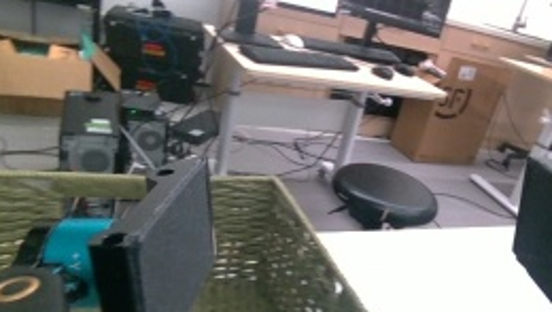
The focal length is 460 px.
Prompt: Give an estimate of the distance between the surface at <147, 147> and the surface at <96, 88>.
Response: Looks like 0.840 m.

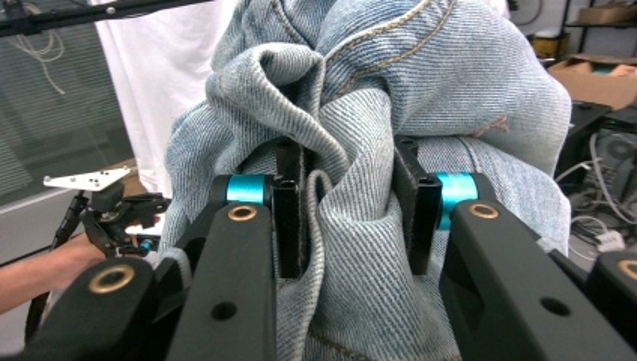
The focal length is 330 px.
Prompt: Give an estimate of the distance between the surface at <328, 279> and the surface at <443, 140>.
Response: Looks like 0.074 m.

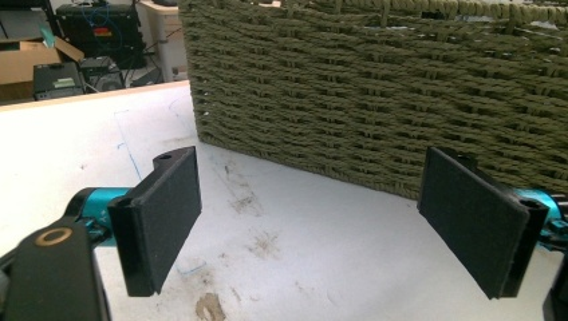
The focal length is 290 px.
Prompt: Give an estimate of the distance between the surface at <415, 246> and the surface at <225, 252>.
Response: Looks like 0.110 m.

